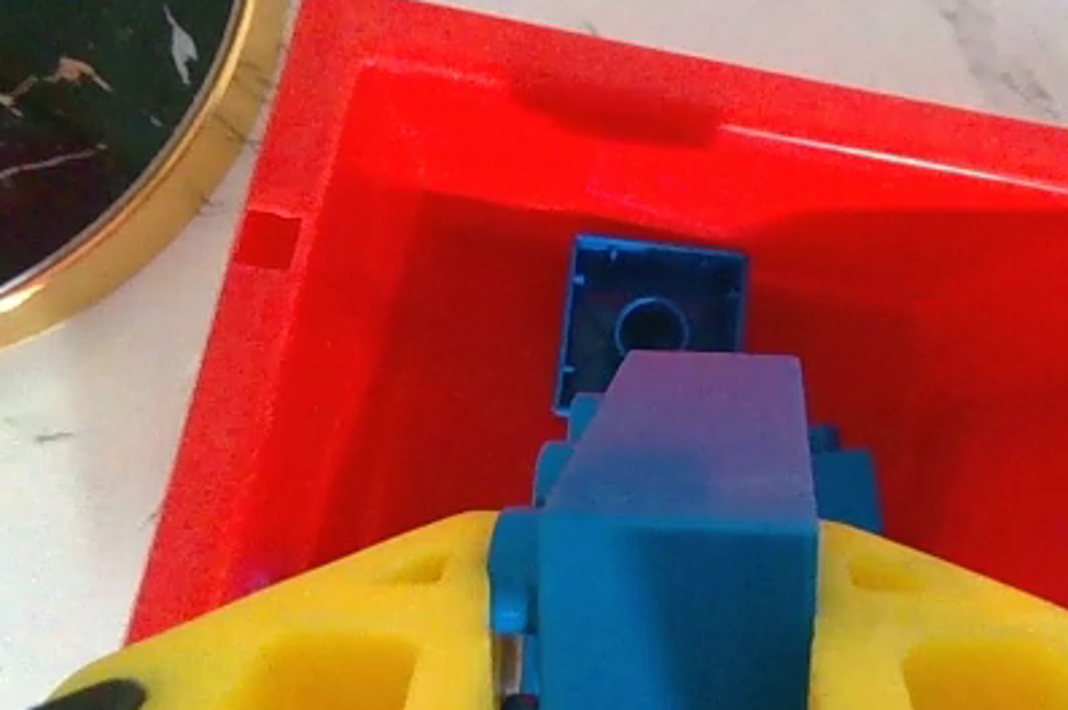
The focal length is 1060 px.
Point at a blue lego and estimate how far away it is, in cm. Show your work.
Location: (636, 294)
Opposite edges: (565, 322), (739, 343)
Size in the image = √((739 - 565)² + (343 - 322)²) = 175 px
Real size ≈ 3.2 cm
Distance = focal length · real size / size in the image = 1060 · 3.2 / 175 = 19.4 cm
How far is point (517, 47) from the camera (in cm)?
13.6
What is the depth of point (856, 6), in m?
0.228
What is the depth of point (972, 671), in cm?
7.1
